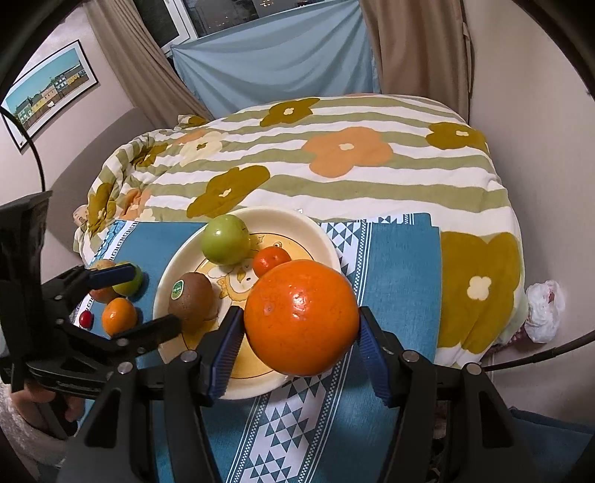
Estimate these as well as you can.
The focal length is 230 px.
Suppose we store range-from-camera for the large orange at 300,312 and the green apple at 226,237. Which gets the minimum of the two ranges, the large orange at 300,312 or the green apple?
The large orange.
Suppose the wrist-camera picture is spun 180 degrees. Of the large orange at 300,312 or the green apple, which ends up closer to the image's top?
The large orange.
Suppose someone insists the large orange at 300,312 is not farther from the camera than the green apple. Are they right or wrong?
Right.
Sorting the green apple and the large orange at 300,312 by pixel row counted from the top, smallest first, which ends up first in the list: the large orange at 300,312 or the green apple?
The green apple.
